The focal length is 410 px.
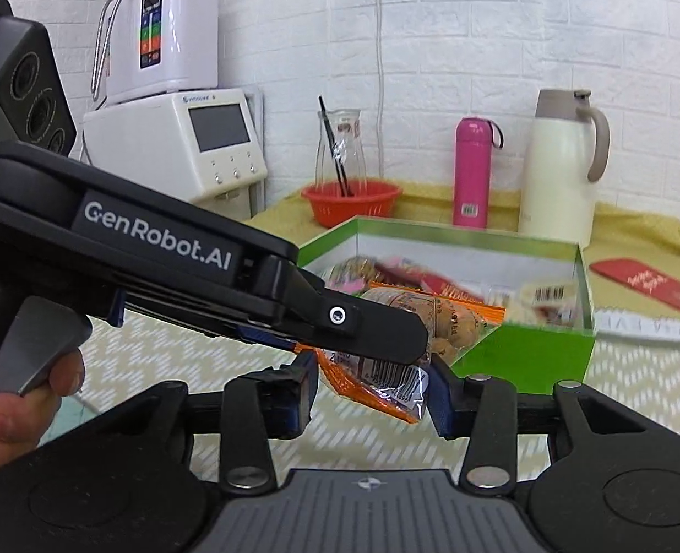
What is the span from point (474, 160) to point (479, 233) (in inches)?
10.35

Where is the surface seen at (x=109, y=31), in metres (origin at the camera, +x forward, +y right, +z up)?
(0.711, -0.546, 0.549)

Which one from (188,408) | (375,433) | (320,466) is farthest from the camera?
(375,433)

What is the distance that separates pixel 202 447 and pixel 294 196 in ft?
2.378

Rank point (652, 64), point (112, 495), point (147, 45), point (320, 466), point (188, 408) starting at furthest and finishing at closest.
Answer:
point (147, 45) > point (652, 64) > point (320, 466) > point (188, 408) > point (112, 495)

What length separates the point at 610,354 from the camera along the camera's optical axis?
1.038 feet

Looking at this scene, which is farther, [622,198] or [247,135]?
[247,135]

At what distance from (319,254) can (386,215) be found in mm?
317

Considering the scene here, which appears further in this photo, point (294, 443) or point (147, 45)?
point (147, 45)

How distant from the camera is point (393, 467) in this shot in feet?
0.776

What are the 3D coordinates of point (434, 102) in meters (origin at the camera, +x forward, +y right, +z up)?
(0.721, 0.178, 0.332)

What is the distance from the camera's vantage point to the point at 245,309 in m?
0.087

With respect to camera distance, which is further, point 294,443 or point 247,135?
point 247,135

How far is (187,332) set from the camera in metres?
0.401

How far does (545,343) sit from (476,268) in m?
0.225

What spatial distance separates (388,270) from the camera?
34.6 centimetres

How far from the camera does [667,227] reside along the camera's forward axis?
1.847 ft

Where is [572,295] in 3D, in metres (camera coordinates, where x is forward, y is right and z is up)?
(0.329, 0.210, -0.019)

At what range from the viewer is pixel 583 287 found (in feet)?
1.046

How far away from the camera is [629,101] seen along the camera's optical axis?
54.6 cm

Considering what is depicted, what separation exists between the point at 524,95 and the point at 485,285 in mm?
412

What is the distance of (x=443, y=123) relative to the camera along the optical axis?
2.390 feet

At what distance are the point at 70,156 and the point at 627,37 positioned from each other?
133.6 cm
